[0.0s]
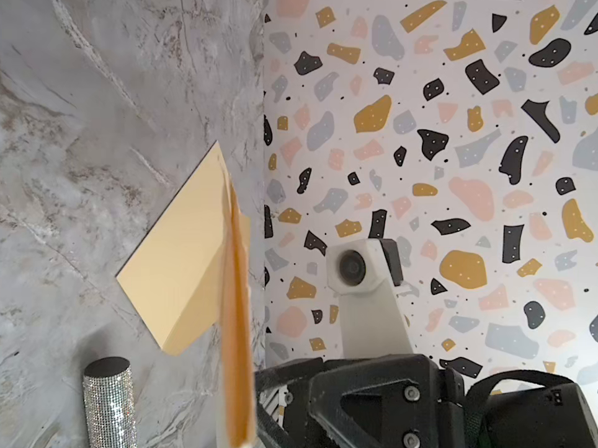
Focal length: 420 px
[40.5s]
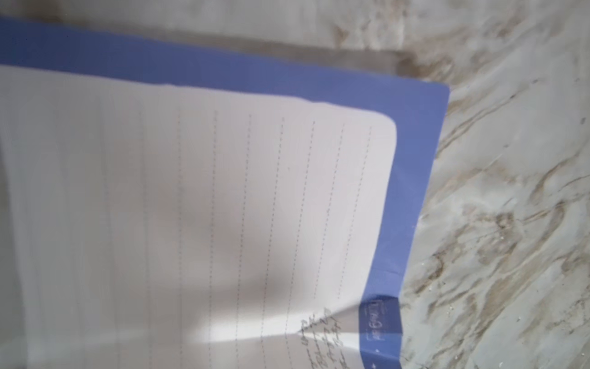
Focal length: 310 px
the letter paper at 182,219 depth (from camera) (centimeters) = 9.0
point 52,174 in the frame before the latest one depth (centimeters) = 29.5
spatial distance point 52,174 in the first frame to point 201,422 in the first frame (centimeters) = 36.6
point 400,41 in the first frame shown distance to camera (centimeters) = 61.1
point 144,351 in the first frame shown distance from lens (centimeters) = 40.8
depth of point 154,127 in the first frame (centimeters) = 39.7
